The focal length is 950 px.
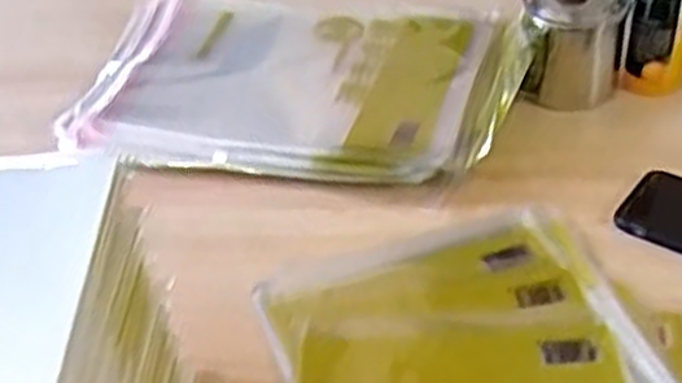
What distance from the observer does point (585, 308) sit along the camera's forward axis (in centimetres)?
66.9

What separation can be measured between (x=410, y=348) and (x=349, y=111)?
0.799 ft

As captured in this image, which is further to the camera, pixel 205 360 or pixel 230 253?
pixel 230 253

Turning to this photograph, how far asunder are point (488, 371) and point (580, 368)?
0.195 ft

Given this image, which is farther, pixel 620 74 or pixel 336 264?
pixel 620 74

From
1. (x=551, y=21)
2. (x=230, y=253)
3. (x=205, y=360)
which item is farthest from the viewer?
(x=551, y=21)

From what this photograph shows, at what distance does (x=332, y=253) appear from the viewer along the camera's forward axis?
0.73 m

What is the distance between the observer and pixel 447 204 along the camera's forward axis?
2.502 ft

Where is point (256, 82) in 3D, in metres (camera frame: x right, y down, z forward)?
(-0.078, -0.099, 0.868)

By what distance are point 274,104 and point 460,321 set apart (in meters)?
0.27

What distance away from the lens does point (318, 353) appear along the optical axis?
2.140 feet

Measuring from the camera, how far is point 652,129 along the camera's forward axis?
828mm

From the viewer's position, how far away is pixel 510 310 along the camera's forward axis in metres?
0.68

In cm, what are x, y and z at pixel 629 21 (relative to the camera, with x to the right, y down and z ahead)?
(24.7, -14.6, 83.2)

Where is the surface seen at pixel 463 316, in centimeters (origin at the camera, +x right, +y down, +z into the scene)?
(8.6, 8.8, 67.5)

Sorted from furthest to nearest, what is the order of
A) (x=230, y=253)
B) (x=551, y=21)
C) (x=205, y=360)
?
(x=551, y=21), (x=230, y=253), (x=205, y=360)

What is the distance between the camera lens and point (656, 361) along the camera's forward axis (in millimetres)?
635

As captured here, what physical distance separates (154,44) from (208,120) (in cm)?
15.0

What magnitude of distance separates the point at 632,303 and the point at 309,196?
0.26 meters

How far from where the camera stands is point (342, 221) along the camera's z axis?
75.6cm

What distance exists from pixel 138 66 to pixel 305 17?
0.17m

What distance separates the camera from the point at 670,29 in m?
0.81
